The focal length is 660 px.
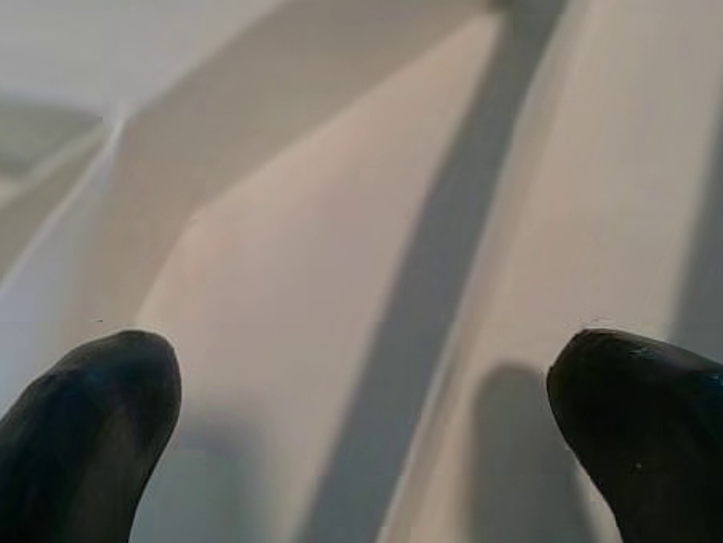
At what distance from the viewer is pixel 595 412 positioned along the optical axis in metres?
0.09

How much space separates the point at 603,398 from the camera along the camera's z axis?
91 mm

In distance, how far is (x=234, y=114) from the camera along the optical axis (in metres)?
0.14

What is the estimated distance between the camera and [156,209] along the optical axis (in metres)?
0.13

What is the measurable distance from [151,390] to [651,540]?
0.217 ft

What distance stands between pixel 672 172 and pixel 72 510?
0.395ft

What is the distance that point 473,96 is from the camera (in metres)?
0.14

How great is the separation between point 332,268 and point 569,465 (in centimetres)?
5.7

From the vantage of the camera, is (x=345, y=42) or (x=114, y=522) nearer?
(x=114, y=522)

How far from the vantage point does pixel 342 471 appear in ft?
0.36

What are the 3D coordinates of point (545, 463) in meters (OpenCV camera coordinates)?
(0.030, 0.031, 0.106)

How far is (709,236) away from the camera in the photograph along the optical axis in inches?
4.90

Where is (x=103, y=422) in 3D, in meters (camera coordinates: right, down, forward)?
(-0.029, 0.017, 0.070)

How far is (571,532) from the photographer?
100mm

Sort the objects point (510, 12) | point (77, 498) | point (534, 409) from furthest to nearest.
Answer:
point (510, 12), point (534, 409), point (77, 498)

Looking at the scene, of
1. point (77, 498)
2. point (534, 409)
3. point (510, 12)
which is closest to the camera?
point (77, 498)

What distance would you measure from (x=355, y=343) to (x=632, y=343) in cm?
5.0

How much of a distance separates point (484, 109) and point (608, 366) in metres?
0.07

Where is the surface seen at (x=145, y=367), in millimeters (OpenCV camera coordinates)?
(-30, 13, 86)

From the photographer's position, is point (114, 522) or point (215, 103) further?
point (215, 103)

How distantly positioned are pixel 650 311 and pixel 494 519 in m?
0.05

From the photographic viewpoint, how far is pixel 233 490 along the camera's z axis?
112 millimetres

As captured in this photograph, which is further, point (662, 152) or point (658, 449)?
point (662, 152)
